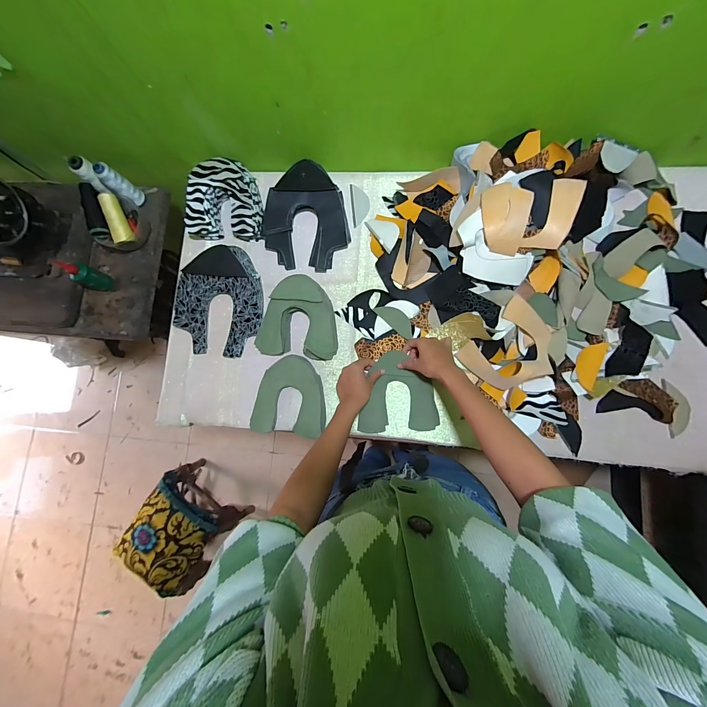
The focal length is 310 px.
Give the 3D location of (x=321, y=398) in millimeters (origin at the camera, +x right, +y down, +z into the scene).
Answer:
(-67, 95, 655)

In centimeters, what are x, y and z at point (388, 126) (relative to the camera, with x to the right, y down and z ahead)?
(6.6, -42.7, 58.7)

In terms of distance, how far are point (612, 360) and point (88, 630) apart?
2090 mm

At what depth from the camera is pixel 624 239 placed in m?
0.606

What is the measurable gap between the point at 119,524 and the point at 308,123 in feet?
5.557

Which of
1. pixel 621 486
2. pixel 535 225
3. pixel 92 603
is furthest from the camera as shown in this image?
pixel 92 603

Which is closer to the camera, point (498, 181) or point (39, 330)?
point (498, 181)

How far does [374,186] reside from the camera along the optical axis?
2.358 ft

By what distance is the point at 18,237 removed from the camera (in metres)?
0.662

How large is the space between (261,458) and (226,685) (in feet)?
4.281

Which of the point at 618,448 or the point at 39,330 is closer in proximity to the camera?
the point at 618,448

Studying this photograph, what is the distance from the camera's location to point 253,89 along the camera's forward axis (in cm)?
55.0

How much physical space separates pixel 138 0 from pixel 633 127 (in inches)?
32.28

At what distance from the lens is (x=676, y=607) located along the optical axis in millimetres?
208

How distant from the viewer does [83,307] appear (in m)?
0.754

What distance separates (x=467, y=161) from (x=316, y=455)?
62.2cm

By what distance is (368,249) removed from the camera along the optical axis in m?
0.696

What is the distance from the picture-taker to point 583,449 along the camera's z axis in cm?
60.0

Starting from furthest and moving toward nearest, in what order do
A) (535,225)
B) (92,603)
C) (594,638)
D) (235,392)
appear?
1. (92,603)
2. (235,392)
3. (535,225)
4. (594,638)

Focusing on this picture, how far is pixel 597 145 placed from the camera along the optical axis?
1.828ft

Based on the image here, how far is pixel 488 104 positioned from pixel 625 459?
0.690 m

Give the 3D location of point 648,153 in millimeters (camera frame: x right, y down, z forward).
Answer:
(566, -383, 598)

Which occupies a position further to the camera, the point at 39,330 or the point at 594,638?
the point at 39,330
